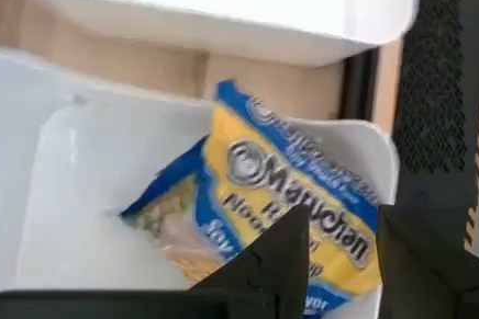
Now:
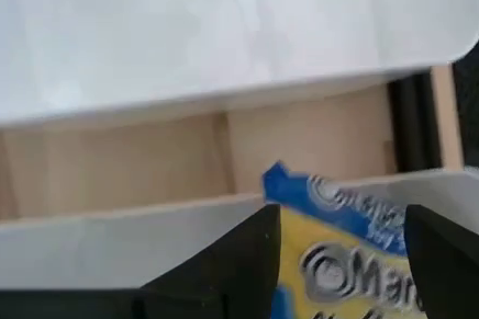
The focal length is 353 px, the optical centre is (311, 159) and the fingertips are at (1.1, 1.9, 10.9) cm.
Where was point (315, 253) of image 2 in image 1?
[240, 144]
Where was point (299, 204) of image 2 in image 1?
[238, 110]
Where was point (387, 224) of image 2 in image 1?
[303, 152]
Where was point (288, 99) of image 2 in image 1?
[261, 52]
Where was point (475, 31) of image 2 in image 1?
[401, 25]
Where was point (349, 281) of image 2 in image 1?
[260, 173]
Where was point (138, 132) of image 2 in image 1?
[134, 44]
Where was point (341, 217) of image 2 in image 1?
[267, 131]
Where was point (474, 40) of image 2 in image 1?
[401, 32]
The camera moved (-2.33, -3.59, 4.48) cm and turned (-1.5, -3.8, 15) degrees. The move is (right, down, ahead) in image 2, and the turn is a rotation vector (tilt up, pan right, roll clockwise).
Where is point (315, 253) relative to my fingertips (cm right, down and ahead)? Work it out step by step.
Same point in image 1: (240, 144)
Lens distortion: small
Corrected for the turn = (240, 144) rotated by (1.5, 3.8, -15) degrees = (261, 151)
Disparity in y = 151 − 253 = -102 px
Pixels from centre = 151 − 159 = -8 px
Depth = (focal length × move down − pixels from centre × move ahead) / disparity = (353 × (-3.59) − (-8) × 4.48) / (-102) = (-1267.27 − (-35.84)) / (-102) = -1231.43 / (-102) = 12.1 cm
Right of the camera = (x − centre x) × depth / focal length = (315 − 311) × 12.1 / 353 = 0.1 cm
Down from the camera = (y − centre y) × depth / focal length = (253 − 159) × 12.1 / 353 = 3.2 cm
From the fingertips = (right, down, depth) − fingertips = (0.1, 3.2, 12.1) − (1.1, 1.9, 10.9) = (-1.0, 1.3, 1.2) cm
Between the fingers? maybe
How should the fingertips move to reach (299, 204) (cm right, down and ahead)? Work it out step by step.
Same point in image 1: (238, 110)
Lens distortion: small
Corrected for the turn = (238, 110) rotated by (1.5, 3.8, -15) degrees = (250, 119)
Disparity in y = 119 − 204 = -85 px
Pixels from centre = 119 − 159 = -40 px
Depth = (focal length × move down − pixels from centre × move ahead) / disparity = (353 × (-3.59) − (-40) × 4.48) / (-85) = (-1267.27 − (-179.2)) / (-85) = -1088.07 / (-85) = 12.8 cm
Right of the camera = (x − centre x) × depth / focal length = (299 − 311) × 12.8 / 353 = -0.4 cm
Down from the camera = (y − centre y) × depth / focal length = (204 − 159) × 12.8 / 353 = 1.6 cm
From the fingertips = (right, down, depth) − fingertips = (-0.4, 1.6, 12.8) − (1.1, 1.9, 10.9) = (-1.5, -0.3, 1.9) cm
Between the fingers? no
